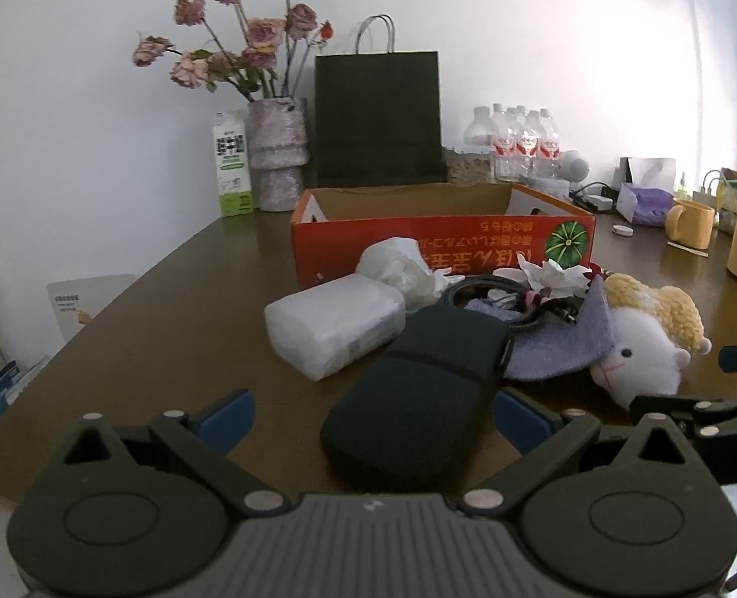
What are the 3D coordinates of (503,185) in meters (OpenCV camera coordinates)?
(0.220, -0.186, 0.568)

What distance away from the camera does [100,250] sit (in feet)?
2.948

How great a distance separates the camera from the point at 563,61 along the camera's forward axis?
713 mm

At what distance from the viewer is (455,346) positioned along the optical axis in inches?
8.94

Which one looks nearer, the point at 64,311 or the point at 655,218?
the point at 655,218

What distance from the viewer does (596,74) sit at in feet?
2.357

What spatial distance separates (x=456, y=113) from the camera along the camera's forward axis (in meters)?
0.787

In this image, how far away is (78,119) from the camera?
2.415ft

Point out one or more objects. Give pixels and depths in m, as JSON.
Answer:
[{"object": "brown wooden worktop", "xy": [177, 303], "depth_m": 0.375}, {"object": "milk carton", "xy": [232, 164], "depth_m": 0.733}, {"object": "yellow mug", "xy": [689, 222], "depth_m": 0.489}]

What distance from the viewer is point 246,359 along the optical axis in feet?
0.920

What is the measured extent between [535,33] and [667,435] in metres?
0.984

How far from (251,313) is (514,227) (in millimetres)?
273

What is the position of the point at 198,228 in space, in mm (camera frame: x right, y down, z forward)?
(-436, -180, 887)

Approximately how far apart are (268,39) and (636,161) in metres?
0.788

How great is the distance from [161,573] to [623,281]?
306mm

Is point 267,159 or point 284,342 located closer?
point 284,342

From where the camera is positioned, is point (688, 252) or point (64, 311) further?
point (64, 311)

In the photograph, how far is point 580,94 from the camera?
0.747 metres
